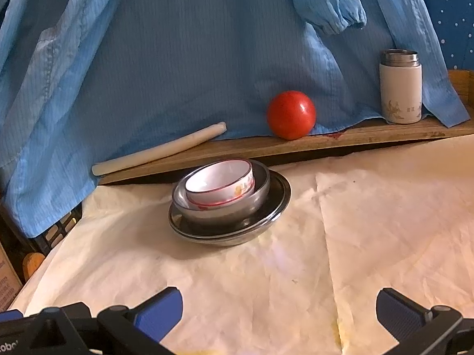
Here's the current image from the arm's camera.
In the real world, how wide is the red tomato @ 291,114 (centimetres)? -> ~6.8 cm
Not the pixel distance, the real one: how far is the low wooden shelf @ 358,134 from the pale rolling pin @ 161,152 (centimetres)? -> ~29.1 cm
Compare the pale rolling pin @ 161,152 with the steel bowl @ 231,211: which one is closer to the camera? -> The steel bowl
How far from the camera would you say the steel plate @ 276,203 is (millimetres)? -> ~353 mm
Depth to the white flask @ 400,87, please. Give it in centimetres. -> ~37.8 cm
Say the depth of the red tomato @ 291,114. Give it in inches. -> ~15.3 in
